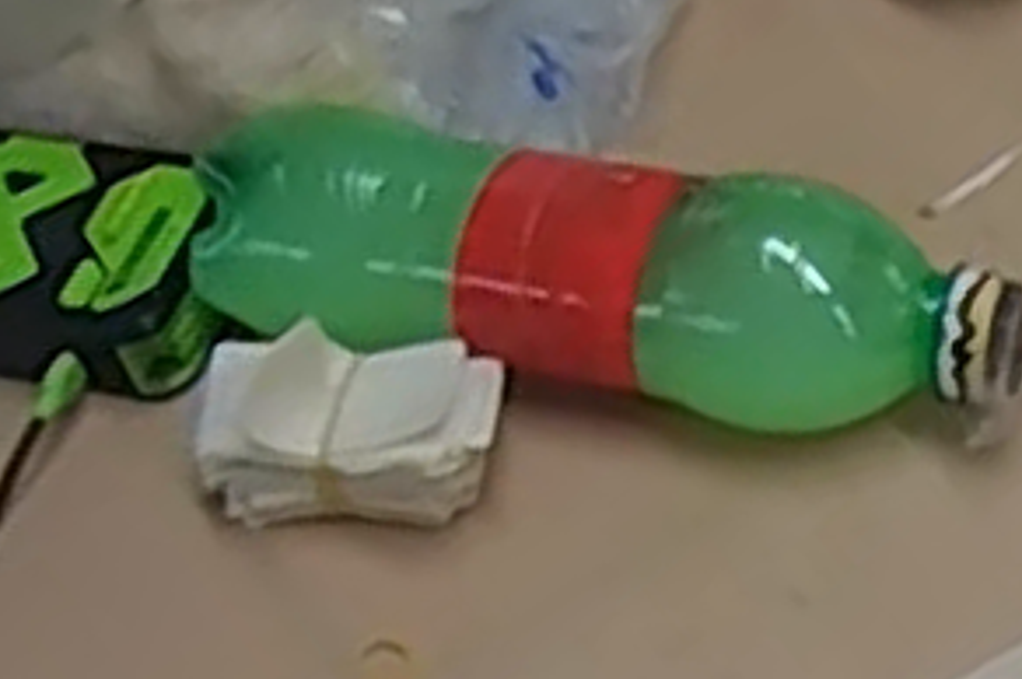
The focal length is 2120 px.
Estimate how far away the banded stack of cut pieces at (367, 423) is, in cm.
50.0
